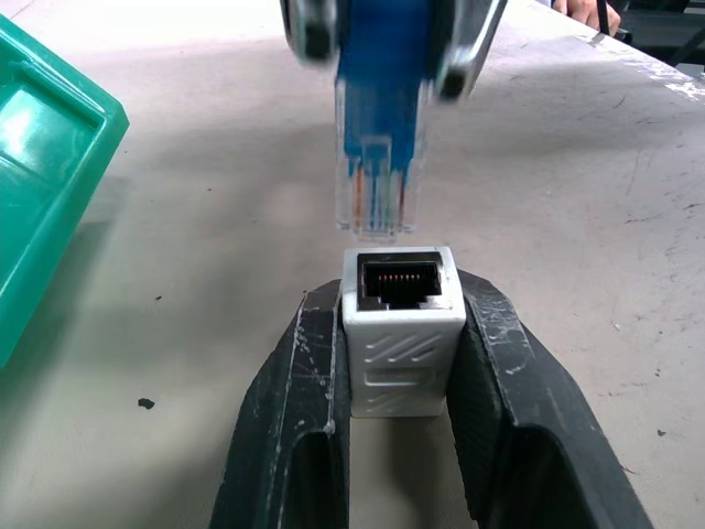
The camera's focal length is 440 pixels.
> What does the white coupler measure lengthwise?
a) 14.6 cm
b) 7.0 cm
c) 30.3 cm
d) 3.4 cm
d
